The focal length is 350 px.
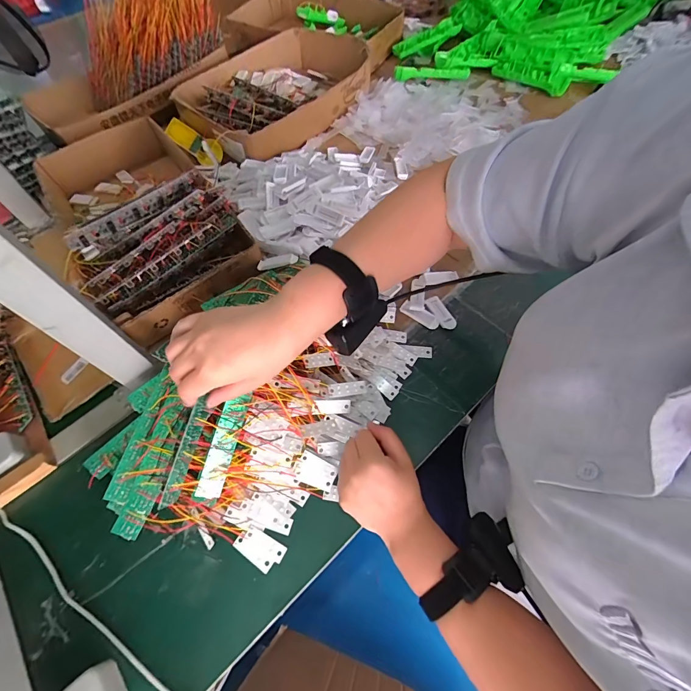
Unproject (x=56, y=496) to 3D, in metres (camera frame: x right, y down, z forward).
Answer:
(-0.338, 0.177, 0.412)

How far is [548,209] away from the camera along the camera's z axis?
257mm

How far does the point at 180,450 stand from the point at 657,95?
43.7 cm

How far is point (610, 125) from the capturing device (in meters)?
0.207

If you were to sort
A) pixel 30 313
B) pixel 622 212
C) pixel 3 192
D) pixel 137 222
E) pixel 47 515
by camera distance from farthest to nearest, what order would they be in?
pixel 3 192 → pixel 137 222 → pixel 47 515 → pixel 30 313 → pixel 622 212

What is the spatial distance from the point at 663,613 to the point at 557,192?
251mm

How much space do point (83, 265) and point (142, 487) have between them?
1.038 feet

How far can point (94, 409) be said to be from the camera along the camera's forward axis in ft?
1.521

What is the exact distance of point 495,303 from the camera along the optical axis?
0.511m

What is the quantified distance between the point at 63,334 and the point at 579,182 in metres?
0.443

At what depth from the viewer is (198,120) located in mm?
688

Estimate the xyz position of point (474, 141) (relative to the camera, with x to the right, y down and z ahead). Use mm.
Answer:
(246, -388, 671)

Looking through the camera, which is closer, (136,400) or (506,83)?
(136,400)

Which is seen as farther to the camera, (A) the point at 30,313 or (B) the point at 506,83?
(B) the point at 506,83

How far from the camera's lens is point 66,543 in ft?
1.293

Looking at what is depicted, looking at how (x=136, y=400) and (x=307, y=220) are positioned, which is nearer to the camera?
(x=136, y=400)

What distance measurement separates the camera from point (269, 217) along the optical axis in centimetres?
51.7

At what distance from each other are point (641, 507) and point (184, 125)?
3.026ft

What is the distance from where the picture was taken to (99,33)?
0.748m

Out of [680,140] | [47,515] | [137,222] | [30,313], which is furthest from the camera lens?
[137,222]

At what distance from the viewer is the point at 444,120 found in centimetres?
69.6

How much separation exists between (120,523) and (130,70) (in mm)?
873

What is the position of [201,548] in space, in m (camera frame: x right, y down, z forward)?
(-0.156, 0.220, 0.383)
